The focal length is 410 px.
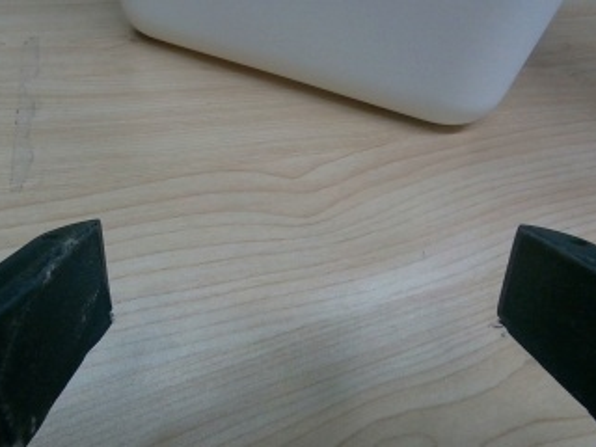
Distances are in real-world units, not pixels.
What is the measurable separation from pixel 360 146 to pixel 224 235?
0.093 metres

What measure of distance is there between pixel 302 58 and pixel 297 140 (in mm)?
50

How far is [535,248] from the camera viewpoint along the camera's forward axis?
0.086 metres

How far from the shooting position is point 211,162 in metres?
0.190

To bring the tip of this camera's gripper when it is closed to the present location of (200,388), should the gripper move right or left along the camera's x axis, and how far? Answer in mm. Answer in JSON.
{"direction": "left", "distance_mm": 30}

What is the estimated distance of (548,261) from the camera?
83 mm

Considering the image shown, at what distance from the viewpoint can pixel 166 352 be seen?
0.127 meters

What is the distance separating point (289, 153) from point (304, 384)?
0.114 meters

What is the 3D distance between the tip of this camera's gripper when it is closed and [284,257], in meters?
0.046

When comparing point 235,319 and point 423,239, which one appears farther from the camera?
point 423,239

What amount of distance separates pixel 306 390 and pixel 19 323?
90mm

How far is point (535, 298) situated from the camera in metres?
0.087

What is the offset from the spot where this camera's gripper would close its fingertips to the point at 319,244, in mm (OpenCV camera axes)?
(8, 1, 52)

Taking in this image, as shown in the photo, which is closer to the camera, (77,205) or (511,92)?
(77,205)

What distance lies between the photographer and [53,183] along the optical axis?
168 mm

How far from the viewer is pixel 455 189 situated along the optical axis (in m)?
0.201

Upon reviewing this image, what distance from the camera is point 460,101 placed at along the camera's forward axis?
0.705ft

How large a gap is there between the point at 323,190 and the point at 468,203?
69mm

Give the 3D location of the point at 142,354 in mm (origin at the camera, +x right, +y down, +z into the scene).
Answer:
(-50, 42, 125)

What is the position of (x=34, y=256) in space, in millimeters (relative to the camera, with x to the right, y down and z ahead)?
(-46, 6, 67)

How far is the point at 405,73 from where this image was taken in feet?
0.695

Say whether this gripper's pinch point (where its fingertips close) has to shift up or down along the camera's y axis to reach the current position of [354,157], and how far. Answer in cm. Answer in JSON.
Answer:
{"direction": "up", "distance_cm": 4.1}

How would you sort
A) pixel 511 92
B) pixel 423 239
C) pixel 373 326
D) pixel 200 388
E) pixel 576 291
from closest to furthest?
1. pixel 576 291
2. pixel 200 388
3. pixel 373 326
4. pixel 423 239
5. pixel 511 92

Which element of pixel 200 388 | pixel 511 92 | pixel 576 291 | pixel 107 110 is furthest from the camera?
pixel 511 92

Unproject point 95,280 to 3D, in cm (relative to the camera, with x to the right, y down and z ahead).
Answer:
(-4.2, 1.2, 8.0)

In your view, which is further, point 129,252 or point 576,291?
point 129,252

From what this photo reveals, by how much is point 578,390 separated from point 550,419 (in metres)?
0.068
